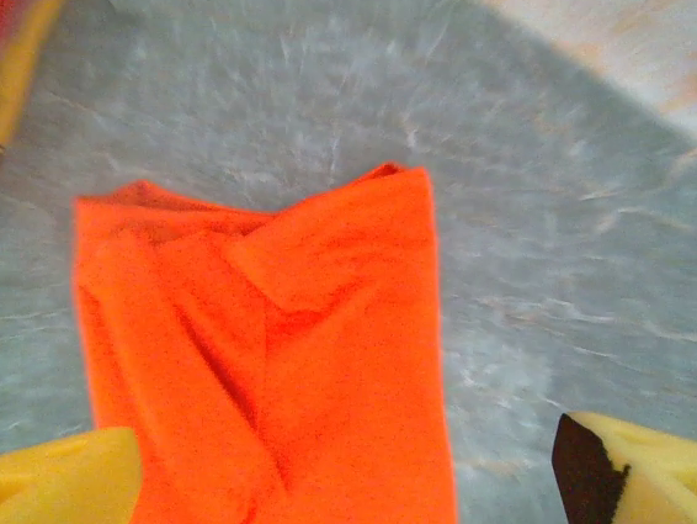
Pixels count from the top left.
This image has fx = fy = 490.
closer one (the orange t-shirt at x=271, y=370, pixel x=669, y=81) = The orange t-shirt at x=271, y=370
camera-to-pixel x=132, y=403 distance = 226 millimetres
pixel x=312, y=297 z-depth = 248 millimetres
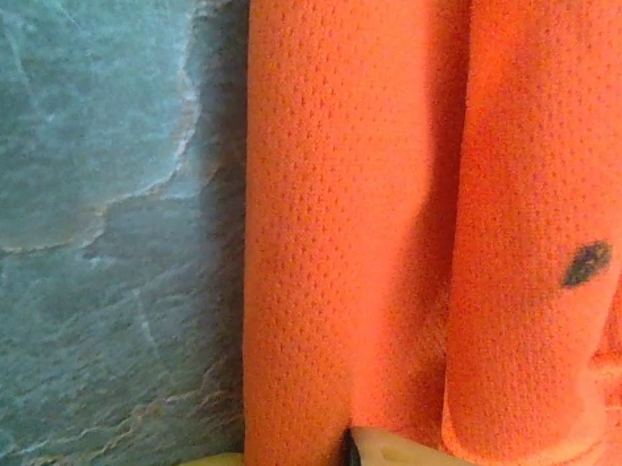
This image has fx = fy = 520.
camera-to-pixel x=287, y=346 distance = 73 millimetres
the orange cloth at x=402, y=183 z-depth = 80 millimetres
